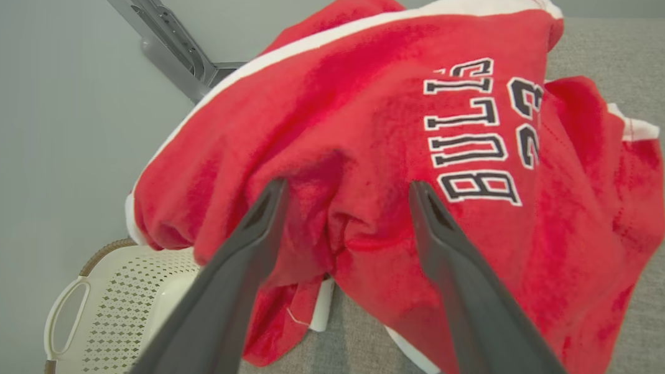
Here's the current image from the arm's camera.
What depth does the camera see the white perforated plastic laundry basket at 122,308 at? [metres] No need to be exact. Answer: Around 0.54 metres.
What depth does the camera see point 367,110 at? [metres] No need to be exact. Answer: Around 0.11 metres.
What depth does the camera see point 596,0 at? [metres] No need to be exact. Answer: Around 0.40 metres.
